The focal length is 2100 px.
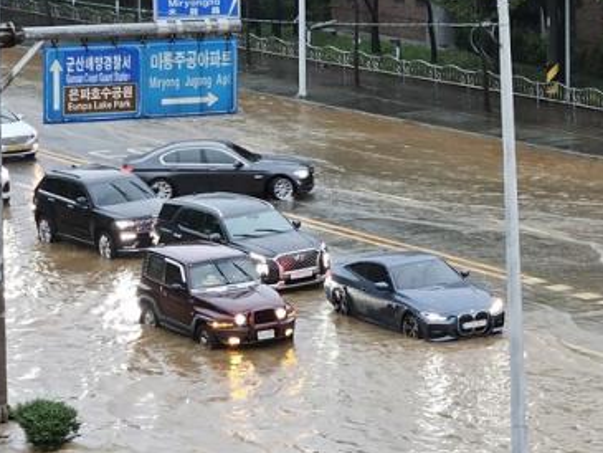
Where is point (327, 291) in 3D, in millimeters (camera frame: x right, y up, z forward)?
(491, -1210, 39005)

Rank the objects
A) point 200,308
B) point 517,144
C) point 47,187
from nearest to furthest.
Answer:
point 200,308 < point 47,187 < point 517,144

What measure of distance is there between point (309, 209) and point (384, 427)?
57.9ft

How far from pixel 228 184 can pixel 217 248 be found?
11.2 m

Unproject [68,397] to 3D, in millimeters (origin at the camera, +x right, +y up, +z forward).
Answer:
(-3695, -2722, 33904)

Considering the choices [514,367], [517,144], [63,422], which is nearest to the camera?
[514,367]

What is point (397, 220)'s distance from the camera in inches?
1844

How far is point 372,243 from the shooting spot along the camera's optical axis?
44174mm

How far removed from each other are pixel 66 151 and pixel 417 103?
532 inches

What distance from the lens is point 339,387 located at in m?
33.5

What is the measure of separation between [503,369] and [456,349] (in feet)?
4.96

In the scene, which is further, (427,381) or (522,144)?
(522,144)

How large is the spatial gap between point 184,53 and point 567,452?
10773 millimetres

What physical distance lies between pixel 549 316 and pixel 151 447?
9545 millimetres

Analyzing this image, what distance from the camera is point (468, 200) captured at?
161ft

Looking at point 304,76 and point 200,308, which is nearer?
point 200,308

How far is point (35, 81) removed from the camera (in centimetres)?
6811

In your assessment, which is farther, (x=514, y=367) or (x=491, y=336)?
(x=491, y=336)

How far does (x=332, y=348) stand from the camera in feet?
118

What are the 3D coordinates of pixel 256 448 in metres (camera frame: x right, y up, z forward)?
(-0.63, -3.19, 30.30)

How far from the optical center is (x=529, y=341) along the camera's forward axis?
35678mm

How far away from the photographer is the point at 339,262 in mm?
42204

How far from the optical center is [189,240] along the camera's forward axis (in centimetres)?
4177
